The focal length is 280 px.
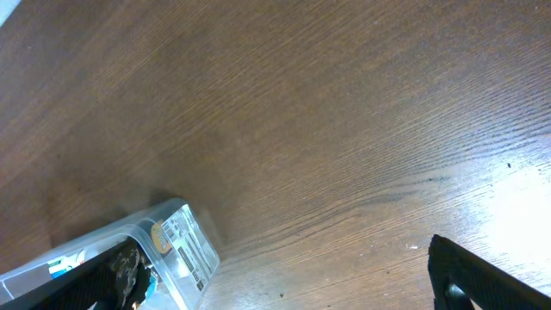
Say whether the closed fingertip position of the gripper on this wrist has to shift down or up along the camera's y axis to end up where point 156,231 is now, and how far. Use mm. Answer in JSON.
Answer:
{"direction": "down", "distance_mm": 42}

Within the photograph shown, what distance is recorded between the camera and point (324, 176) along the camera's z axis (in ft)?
1.012

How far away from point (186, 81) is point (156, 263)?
7.61 inches

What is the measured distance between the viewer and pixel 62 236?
17.11 inches

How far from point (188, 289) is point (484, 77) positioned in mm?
349

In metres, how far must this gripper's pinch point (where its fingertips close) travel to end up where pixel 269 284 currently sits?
0.306

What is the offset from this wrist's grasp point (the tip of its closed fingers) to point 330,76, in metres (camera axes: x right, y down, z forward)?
(0.057, -0.113, 0.184)

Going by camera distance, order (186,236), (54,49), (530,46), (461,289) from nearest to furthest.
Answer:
(461,289) < (530,46) < (186,236) < (54,49)

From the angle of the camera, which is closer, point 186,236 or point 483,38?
point 483,38

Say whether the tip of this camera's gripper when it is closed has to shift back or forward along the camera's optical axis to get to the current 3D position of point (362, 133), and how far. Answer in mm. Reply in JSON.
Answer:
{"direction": "forward", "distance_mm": 192}

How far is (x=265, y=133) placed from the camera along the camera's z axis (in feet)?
1.018

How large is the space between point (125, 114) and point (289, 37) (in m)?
0.222

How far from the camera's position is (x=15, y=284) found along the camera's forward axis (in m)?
0.401

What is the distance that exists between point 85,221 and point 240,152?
27.8cm

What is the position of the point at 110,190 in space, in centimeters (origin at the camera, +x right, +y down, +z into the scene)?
(-22.5, 5.1, 38.5)

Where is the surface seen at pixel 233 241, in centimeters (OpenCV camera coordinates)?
(-5.1, 11.3, 36.1)

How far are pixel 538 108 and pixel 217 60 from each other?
307 millimetres

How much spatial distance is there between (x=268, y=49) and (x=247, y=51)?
0.073 feet

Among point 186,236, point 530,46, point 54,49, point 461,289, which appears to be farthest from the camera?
point 54,49

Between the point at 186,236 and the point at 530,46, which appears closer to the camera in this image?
the point at 530,46

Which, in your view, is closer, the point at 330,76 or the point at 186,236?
the point at 330,76

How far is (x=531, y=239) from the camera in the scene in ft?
0.909

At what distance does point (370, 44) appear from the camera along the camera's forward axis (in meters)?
0.262

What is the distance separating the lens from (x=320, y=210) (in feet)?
1.053

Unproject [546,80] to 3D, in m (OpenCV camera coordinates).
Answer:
(0.236, -0.063, 0.239)

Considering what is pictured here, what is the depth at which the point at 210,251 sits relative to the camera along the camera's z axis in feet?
1.152

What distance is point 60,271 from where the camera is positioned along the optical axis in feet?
1.299
